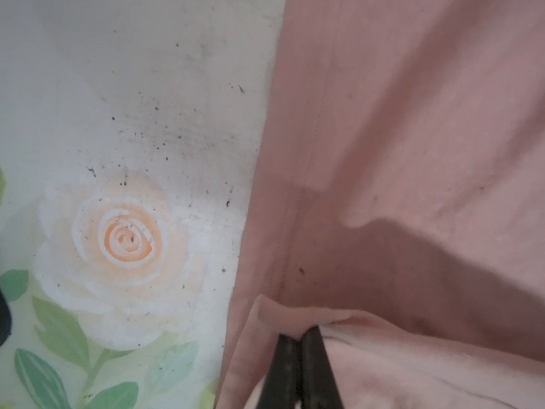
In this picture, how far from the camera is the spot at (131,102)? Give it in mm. 145
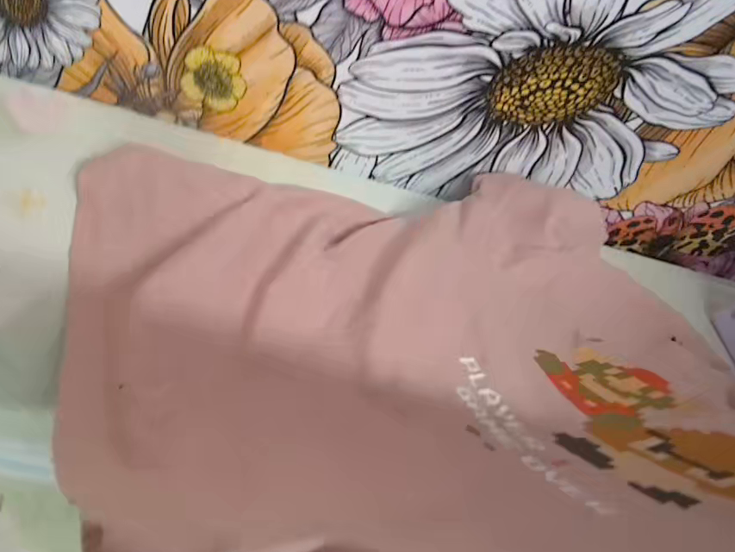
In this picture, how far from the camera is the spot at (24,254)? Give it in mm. 348
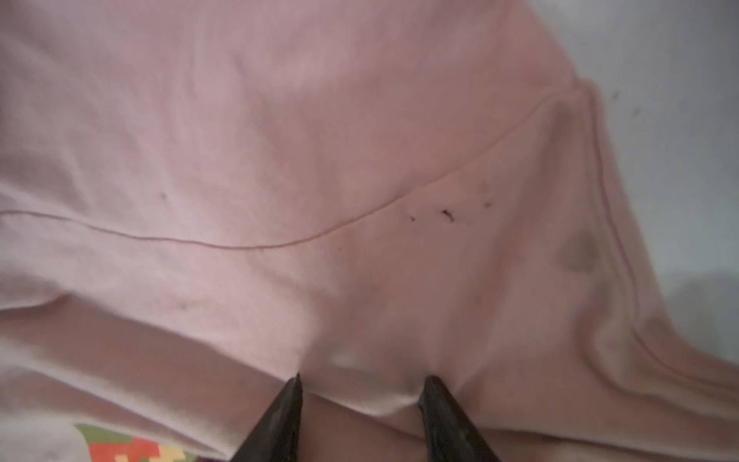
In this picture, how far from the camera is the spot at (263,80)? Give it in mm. 81
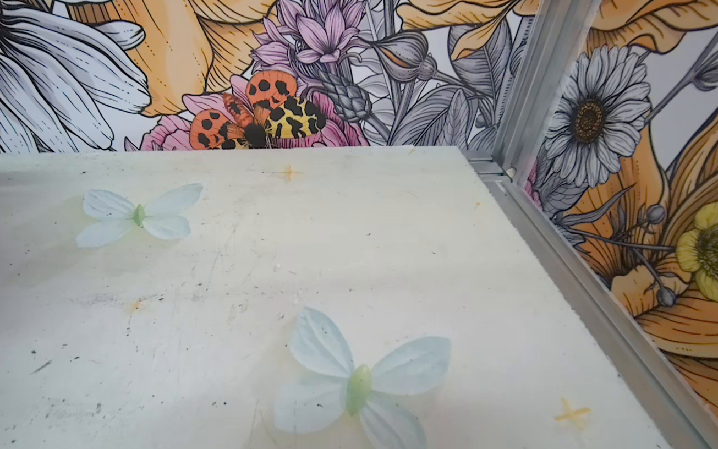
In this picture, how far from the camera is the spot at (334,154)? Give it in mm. 421
